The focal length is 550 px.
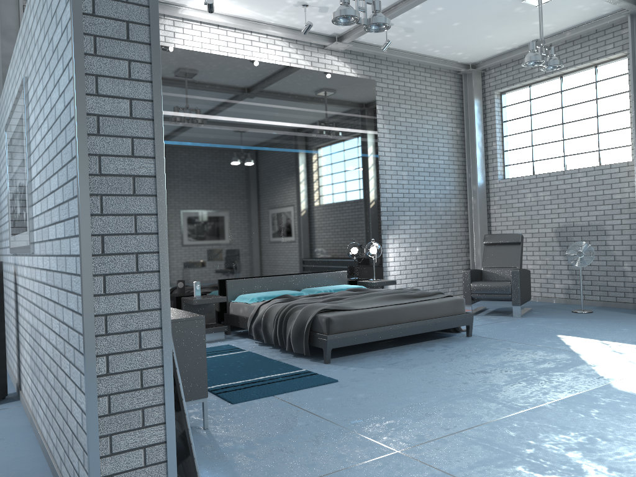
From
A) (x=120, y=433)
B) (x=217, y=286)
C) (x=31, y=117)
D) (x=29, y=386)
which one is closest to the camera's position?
(x=120, y=433)

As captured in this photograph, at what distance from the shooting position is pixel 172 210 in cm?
656

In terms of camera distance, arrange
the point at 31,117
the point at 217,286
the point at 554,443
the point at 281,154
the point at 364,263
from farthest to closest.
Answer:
1. the point at 364,263
2. the point at 281,154
3. the point at 217,286
4. the point at 31,117
5. the point at 554,443

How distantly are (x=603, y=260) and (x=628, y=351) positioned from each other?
3.22 metres

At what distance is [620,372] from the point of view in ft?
13.8

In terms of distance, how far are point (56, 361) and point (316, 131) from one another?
18.7 feet

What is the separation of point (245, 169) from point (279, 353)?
2.65m

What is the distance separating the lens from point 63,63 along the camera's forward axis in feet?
7.07

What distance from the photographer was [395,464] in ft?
8.81

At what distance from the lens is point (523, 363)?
4.64 meters

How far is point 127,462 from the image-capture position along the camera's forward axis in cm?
201

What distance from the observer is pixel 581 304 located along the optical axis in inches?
291

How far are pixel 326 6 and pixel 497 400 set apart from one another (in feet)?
17.0

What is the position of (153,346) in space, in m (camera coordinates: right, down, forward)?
(-0.62, 0.40, 2.07)

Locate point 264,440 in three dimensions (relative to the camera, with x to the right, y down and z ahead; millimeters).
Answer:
(-298, 1130, 3089)

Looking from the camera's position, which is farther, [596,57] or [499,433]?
[596,57]

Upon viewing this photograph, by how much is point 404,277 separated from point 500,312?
5.31ft

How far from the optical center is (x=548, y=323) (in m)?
6.62

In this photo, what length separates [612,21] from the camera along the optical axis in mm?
7378

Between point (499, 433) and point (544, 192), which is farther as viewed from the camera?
point (544, 192)

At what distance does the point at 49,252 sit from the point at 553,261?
7642 millimetres

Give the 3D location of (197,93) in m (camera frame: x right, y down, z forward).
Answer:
(-1.48, -1.78, 6.77)
